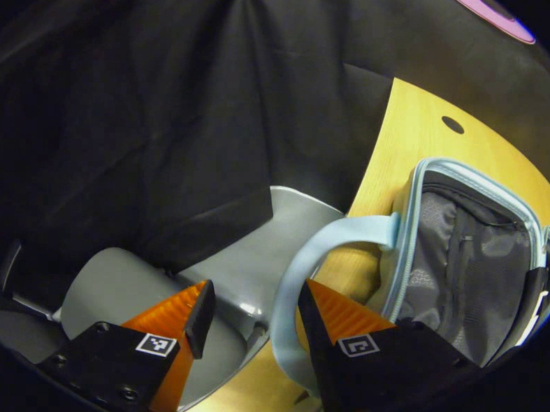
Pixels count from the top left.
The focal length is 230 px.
measured depth of pixel x=254, y=197: 32.4 inches
nearer item, pixel x=177, y=274 vs pixel x=169, y=106: pixel x=169, y=106
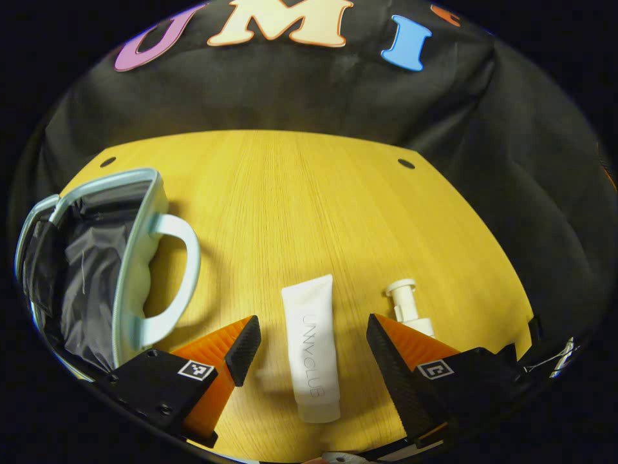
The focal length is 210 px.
measured depth of pixel x=378, y=124: 21.6 inches
nearer item, pixel x=403, y=347 vs pixel x=473, y=157: pixel x=403, y=347
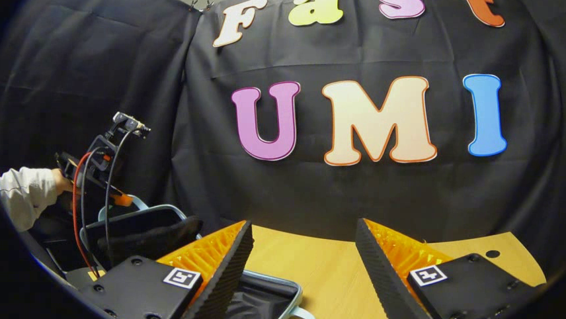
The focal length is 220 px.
measured depth of pixel x=182, y=4: 33.4 inches
nearer item, pixel x=244, y=24 vs pixel x=297, y=277: pixel x=297, y=277
